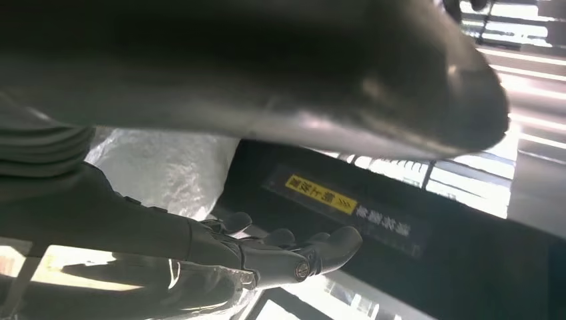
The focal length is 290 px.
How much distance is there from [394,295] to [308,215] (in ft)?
0.402

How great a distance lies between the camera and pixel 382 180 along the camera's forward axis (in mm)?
369

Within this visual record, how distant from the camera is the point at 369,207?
0.345 m

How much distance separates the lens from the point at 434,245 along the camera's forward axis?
0.304 meters

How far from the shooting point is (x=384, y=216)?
1.096 ft

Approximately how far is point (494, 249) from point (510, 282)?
34 millimetres

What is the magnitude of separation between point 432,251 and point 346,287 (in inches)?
3.82

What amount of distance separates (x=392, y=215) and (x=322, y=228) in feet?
0.273

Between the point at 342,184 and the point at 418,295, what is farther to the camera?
the point at 342,184

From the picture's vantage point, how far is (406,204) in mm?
342

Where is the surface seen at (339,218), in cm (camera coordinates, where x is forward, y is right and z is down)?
(33.9, 6.7, 6.4)

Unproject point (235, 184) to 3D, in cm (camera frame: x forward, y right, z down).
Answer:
(38.6, -6.2, 2.8)

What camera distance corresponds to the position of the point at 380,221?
330 millimetres

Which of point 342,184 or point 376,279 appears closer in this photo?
point 376,279

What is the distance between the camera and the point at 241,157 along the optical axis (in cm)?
41.8

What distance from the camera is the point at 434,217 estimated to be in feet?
1.071

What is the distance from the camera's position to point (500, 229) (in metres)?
0.308

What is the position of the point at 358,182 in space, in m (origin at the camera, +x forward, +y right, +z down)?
(0.371, 0.098, 0.024)

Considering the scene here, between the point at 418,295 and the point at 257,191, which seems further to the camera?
the point at 257,191

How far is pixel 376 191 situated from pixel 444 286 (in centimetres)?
12.6

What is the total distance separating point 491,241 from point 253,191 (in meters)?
0.274
